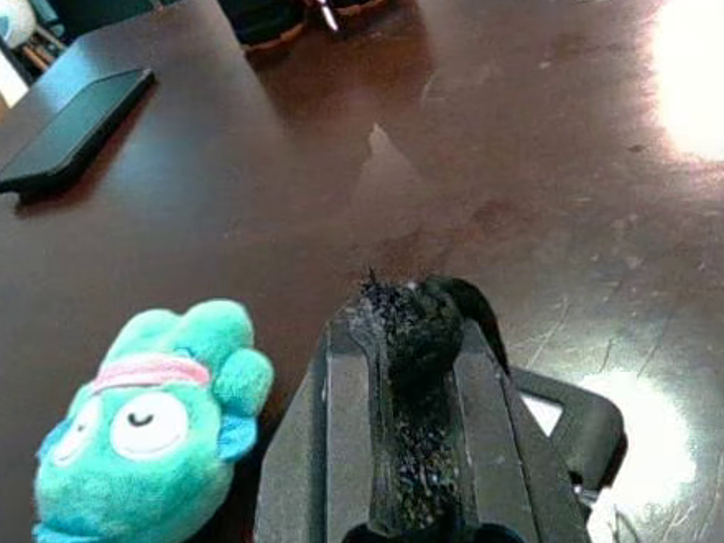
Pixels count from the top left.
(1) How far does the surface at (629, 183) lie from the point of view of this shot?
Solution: 0.264m
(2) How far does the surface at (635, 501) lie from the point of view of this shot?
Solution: 0.179m
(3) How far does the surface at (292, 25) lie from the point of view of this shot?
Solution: 0.515m
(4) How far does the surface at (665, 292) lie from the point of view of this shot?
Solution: 0.223m
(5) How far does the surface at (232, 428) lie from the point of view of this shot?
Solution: 0.216m
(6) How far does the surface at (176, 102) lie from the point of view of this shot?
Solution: 0.528m
